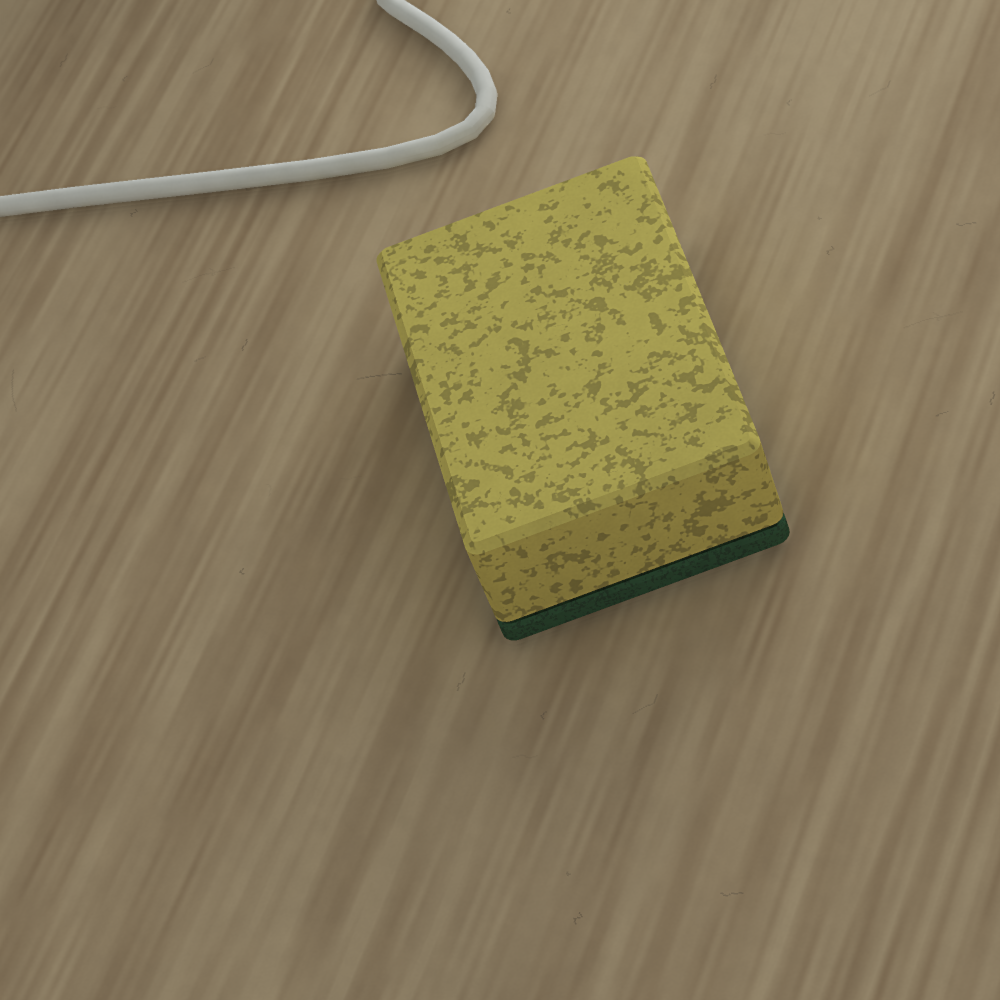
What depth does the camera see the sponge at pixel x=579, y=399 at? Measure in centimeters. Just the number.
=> 80.2
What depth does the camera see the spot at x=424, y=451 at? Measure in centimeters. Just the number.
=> 85.4
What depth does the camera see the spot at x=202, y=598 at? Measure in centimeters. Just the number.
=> 84.2
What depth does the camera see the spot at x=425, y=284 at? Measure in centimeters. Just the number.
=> 84.2
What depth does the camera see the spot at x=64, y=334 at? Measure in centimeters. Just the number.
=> 91.9
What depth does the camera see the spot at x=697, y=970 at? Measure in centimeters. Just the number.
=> 73.1
